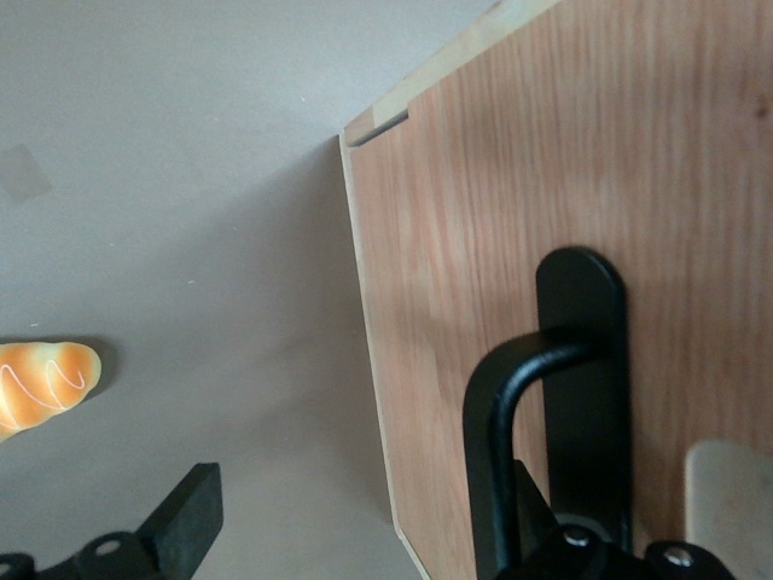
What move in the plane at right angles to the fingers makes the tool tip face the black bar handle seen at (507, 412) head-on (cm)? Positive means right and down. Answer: +4.2, -2.9
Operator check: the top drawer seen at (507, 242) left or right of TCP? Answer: right
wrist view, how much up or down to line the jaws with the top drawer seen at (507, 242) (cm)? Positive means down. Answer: -7.0
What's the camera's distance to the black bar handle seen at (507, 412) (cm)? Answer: 12.1
